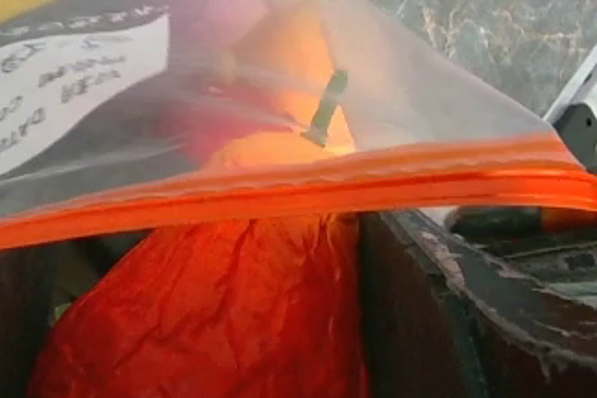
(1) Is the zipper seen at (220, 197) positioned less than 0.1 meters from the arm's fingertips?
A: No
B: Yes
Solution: B
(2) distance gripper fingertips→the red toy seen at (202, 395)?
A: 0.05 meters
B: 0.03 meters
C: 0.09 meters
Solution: A
